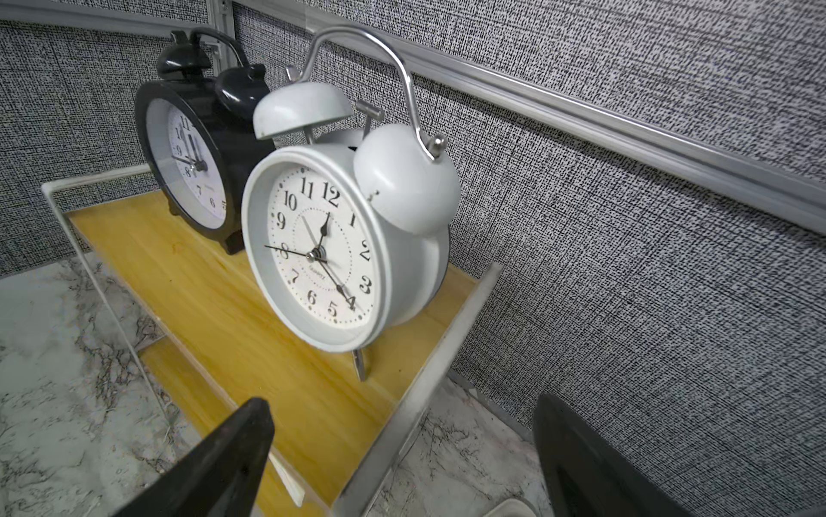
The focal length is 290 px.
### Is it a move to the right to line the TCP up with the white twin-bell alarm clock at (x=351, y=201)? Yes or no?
No.

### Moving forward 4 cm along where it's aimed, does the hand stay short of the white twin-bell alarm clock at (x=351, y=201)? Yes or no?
Yes.

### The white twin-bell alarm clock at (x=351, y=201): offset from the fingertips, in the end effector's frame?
Left by 2.2 cm, then up by 5.2 cm, then forward by 5.0 cm.

